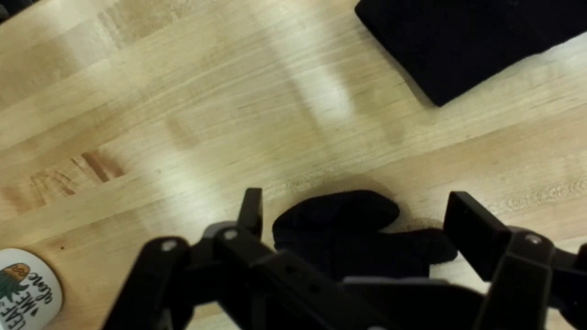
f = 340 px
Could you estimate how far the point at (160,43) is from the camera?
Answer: 21.7 centimeters
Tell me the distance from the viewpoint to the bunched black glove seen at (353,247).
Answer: 21.4 centimeters
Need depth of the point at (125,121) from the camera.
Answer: 23.9 centimeters
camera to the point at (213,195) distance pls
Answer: 24.4 centimeters
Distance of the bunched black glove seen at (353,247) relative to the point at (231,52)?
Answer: 14.5 centimeters
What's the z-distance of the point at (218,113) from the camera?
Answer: 22.5 centimeters
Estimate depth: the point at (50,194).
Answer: 27.1 centimeters
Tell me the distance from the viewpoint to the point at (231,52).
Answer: 21.1 centimeters
